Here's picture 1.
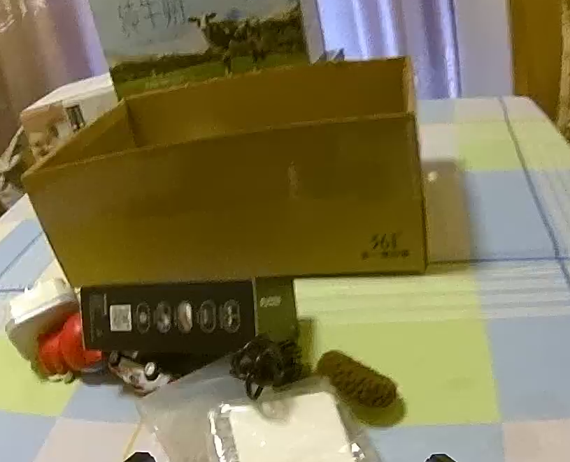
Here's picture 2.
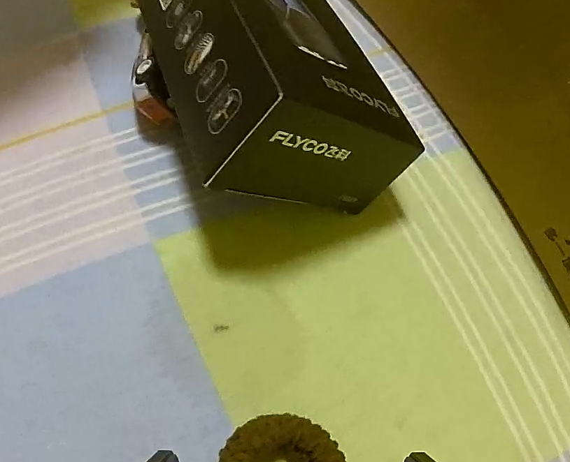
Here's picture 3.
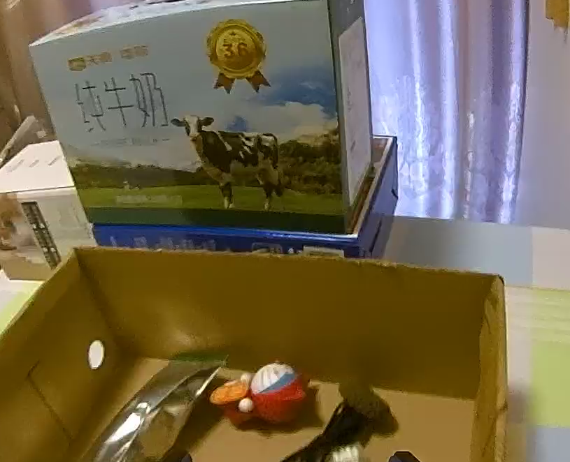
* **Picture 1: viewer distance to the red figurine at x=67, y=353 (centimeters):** 34.9
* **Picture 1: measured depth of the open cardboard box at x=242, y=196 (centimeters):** 39.5
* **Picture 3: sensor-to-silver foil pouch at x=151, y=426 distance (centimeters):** 33.9
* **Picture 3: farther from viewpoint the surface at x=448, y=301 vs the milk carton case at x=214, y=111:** milk carton case at x=214, y=111
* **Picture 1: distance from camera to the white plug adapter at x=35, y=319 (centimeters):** 35.9
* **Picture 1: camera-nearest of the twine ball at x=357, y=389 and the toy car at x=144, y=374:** twine ball
